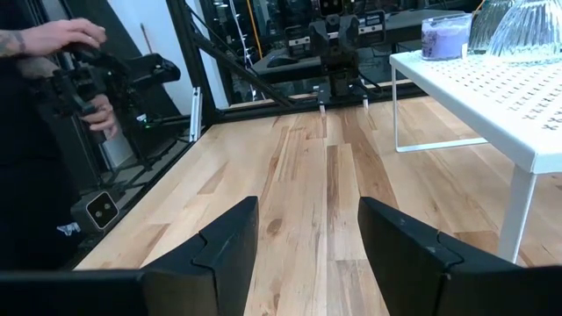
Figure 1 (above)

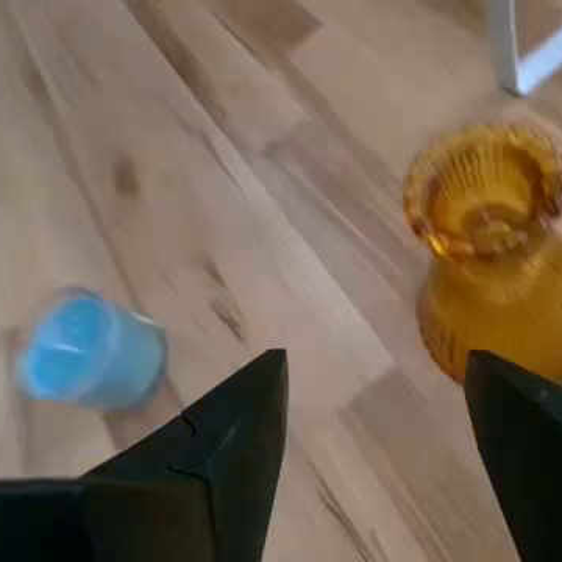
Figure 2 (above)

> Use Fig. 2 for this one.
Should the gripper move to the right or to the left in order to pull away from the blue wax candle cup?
right
